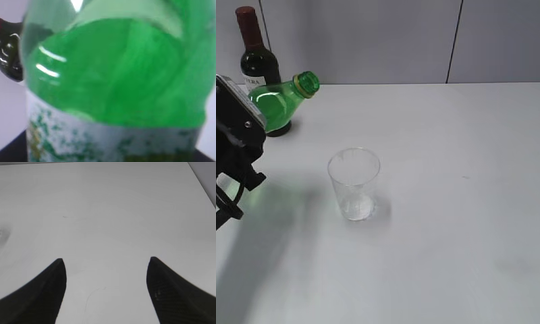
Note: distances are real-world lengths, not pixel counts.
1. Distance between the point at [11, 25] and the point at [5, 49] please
2.3 centimeters
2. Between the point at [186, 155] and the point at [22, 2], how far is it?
34.0 centimeters
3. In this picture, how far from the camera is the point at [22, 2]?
34.8 centimeters
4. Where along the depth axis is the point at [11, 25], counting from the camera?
20.0 centimeters
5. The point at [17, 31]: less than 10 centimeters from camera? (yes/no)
No
